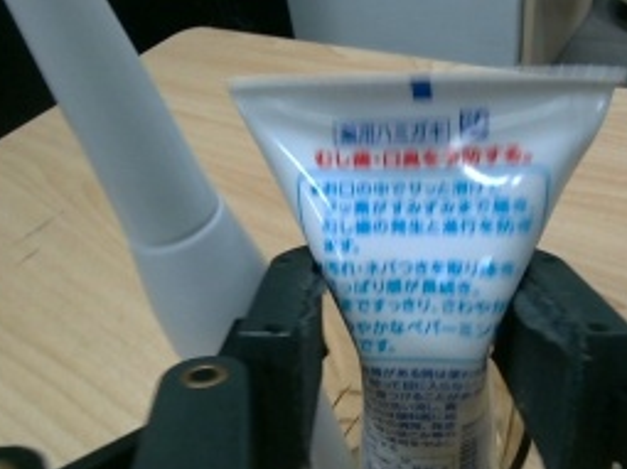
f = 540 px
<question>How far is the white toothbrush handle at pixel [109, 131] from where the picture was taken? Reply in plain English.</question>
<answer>From the look of it, the white toothbrush handle at pixel [109, 131] is 9.9 centimeters from the camera.</answer>
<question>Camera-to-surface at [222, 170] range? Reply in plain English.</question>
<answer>The surface at [222, 170] lies at roughly 36.9 centimeters from the camera.</answer>
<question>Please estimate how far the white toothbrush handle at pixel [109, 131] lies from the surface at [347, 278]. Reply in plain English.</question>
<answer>Measured in 3D, the distance from the white toothbrush handle at pixel [109, 131] to the surface at [347, 278] is 5.0 centimeters.</answer>
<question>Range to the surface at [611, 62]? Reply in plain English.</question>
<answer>From the viewpoint of this photo, the surface at [611, 62] is 138.1 centimeters away.</answer>
